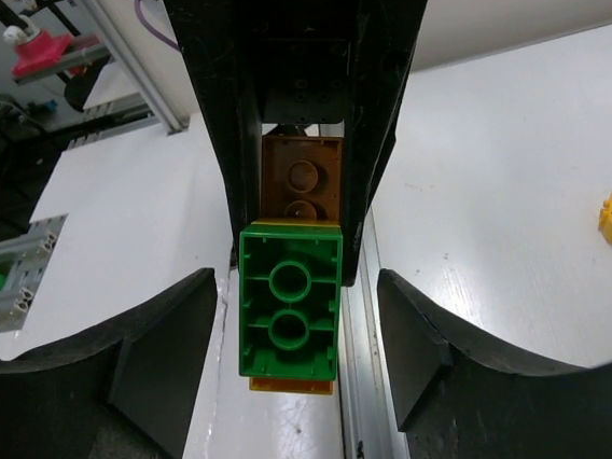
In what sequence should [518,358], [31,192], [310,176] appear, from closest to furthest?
[518,358] → [310,176] → [31,192]

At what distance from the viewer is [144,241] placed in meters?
0.706

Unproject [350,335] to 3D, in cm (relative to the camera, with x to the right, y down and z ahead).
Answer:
(5.4, 12.7, 50.8)

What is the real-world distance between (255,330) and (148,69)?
2.532 ft

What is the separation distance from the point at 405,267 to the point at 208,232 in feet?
1.041

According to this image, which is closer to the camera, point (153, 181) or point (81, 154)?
point (153, 181)

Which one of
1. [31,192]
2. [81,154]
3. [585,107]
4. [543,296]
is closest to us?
[543,296]

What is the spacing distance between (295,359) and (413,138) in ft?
1.924

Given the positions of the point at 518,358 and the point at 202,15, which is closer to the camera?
the point at 518,358

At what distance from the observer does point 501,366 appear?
65mm

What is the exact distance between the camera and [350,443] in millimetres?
439

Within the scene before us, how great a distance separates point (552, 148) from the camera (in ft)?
1.881

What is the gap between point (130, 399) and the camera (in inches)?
3.25

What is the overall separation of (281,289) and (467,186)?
20.03 inches

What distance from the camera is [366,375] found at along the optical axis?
18.65 inches

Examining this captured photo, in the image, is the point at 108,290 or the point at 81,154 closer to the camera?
the point at 108,290

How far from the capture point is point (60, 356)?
2.91 inches

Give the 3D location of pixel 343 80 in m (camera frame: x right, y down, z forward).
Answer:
(0.015, -0.061, 0.173)

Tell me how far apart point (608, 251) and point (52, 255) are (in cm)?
84.5

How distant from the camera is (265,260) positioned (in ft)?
0.436

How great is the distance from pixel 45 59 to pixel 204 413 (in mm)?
1211

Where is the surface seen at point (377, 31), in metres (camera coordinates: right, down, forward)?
(0.022, -0.060, 0.127)

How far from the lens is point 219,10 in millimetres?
124
